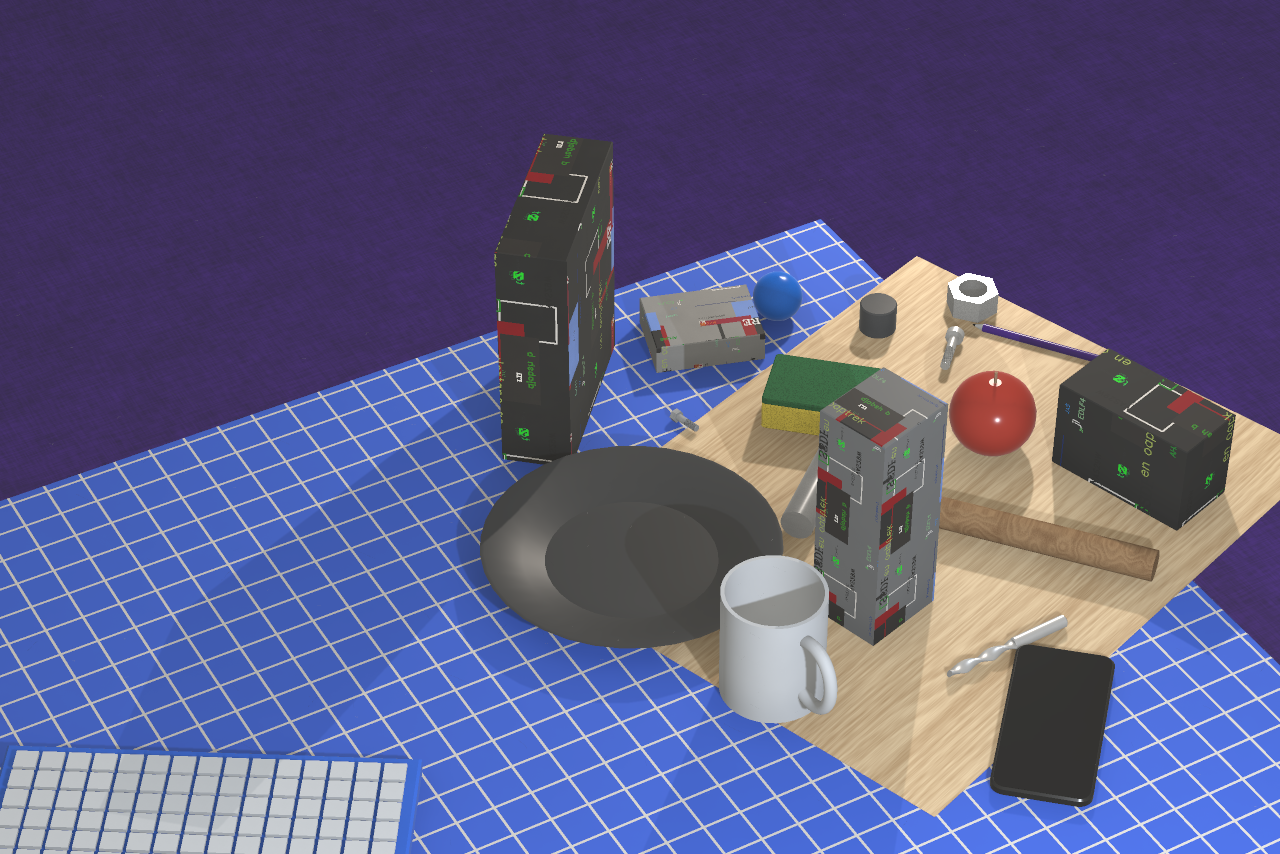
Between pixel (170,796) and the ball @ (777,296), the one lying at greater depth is the ball @ (777,296).
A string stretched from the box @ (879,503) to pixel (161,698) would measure 1.8 feet.
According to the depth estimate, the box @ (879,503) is 7.7 feet from the camera.
